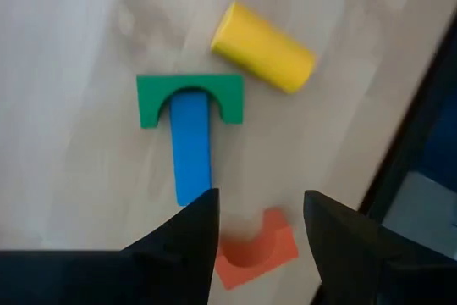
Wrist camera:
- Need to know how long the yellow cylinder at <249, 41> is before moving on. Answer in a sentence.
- The longest measurement of the yellow cylinder at <249, 41> is around 2.5 in.
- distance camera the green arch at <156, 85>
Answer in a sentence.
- The z-distance from the camera to the green arch at <156, 85> is 6.2 in.
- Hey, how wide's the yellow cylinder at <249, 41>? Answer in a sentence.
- The real width of the yellow cylinder at <249, 41> is roughly 1.1 in.
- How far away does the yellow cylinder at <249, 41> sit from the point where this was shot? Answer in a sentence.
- The yellow cylinder at <249, 41> is at a depth of 6.2 in.
